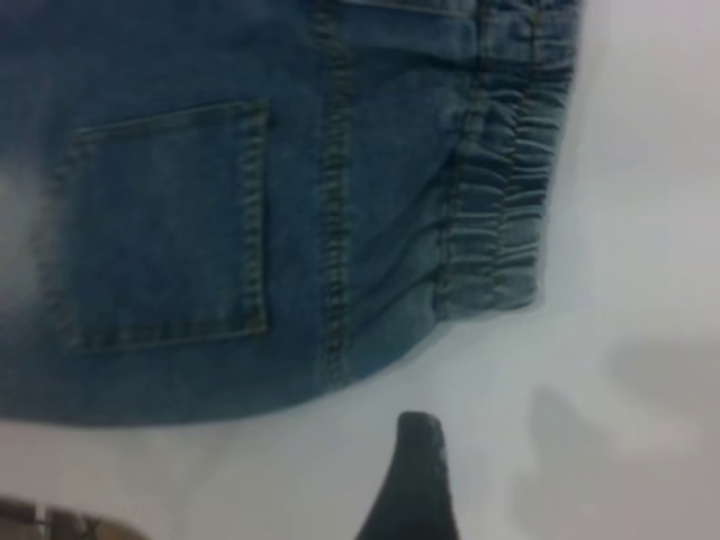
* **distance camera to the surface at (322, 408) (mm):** 321
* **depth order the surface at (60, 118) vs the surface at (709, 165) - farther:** surface at (60, 118)
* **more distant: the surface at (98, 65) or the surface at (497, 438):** surface at (98, 65)
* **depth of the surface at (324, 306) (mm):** 321
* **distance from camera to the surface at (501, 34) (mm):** 306
